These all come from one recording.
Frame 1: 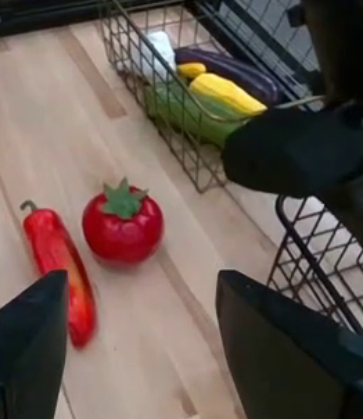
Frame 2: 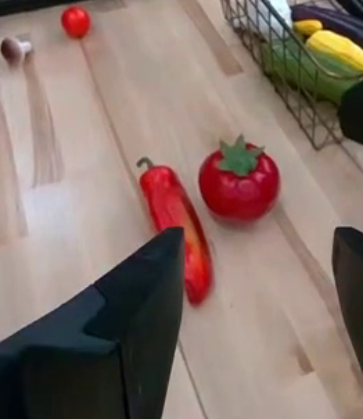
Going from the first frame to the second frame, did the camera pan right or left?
left
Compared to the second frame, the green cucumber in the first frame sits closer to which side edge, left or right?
left
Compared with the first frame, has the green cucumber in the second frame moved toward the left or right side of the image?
right
